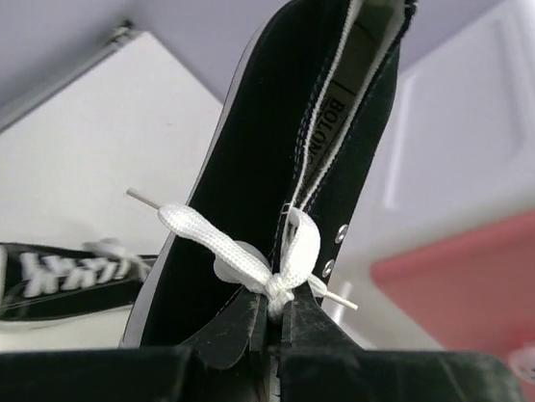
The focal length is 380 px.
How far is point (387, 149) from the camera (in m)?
0.471
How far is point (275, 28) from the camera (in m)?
0.132
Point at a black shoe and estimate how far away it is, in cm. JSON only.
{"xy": [40, 286], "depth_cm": 36.8}
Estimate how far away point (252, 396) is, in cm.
6.4
